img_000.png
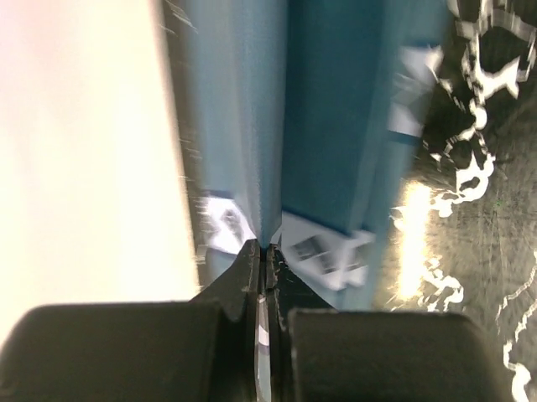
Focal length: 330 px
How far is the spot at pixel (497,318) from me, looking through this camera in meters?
0.194
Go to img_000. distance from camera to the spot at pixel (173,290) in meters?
0.406
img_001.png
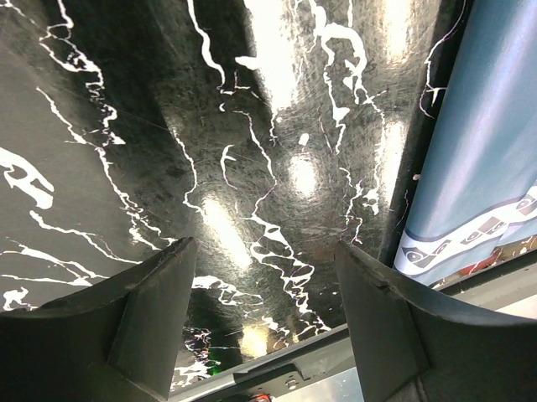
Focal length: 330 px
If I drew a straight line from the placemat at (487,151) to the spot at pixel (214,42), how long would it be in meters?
0.156
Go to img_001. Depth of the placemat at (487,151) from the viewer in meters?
0.179
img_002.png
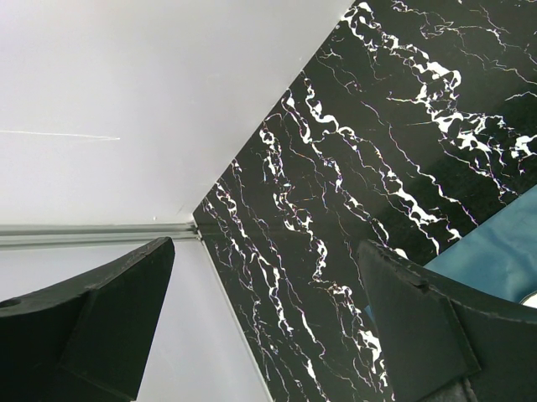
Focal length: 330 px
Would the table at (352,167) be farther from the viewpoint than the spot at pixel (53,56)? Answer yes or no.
Yes.
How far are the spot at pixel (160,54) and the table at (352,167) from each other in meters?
0.303
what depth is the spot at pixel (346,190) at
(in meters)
0.487
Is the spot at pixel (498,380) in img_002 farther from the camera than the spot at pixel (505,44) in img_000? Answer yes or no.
No.
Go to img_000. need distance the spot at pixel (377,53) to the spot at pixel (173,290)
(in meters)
0.347
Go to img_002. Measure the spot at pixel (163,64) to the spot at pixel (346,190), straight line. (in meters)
0.308
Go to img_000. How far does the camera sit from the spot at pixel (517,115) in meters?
0.159
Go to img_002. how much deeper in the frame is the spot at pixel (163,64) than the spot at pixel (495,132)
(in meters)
0.063
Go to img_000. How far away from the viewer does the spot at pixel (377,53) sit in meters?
0.181
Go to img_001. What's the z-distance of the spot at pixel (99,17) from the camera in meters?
0.104
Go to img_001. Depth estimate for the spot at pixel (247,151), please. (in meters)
0.156
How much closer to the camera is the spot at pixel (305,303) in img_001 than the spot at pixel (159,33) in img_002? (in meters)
0.103
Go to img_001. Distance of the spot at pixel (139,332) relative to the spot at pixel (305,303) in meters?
0.221
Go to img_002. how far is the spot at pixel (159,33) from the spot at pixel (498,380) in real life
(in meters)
0.446
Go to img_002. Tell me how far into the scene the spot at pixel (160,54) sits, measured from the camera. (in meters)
0.415
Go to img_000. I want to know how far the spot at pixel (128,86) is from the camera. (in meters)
0.321
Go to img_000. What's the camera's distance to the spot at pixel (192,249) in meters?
0.355
